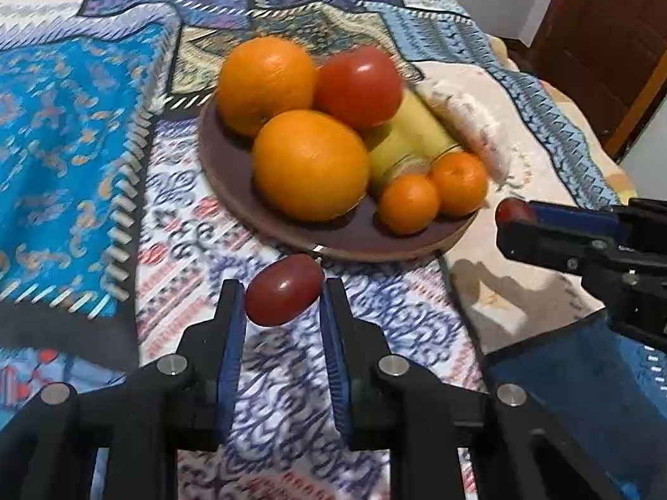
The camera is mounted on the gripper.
For my lab report, what is the width of the red tomato at (359, 87) (millimeters)?
=> 48
Looking at this photo, what's the depth of the small dark red fruit at (285, 288) (millimeters)?
=> 116
how far is it the brown plate at (356, 236) to the red tomato at (359, 87)
Use millimeters.
=> 81
